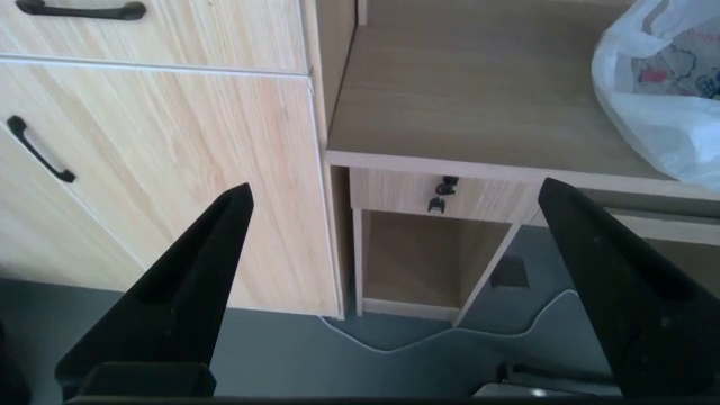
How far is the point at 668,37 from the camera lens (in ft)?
1.81

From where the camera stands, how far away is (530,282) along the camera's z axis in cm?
111.2

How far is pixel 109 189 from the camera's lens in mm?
625

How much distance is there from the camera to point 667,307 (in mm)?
76

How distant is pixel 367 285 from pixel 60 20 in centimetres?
80.7

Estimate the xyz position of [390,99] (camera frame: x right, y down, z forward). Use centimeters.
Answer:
(5.0, -16.3, 54.2)

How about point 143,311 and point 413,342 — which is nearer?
point 143,311

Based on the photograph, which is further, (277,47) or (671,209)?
(671,209)

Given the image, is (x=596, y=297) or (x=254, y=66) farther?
(x=254, y=66)

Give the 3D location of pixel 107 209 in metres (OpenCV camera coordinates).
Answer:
(-0.472, 0.002, 0.682)

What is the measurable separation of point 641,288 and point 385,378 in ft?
3.25

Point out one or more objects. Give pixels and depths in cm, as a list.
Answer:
- bag (664,101): 42.4 cm

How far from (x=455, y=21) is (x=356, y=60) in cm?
22.6

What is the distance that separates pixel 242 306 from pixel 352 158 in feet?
2.27

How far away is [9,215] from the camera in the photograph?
75.3 cm

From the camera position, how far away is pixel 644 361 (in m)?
0.08

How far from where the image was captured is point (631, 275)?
85 millimetres

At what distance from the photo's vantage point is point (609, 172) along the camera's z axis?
0.46 metres
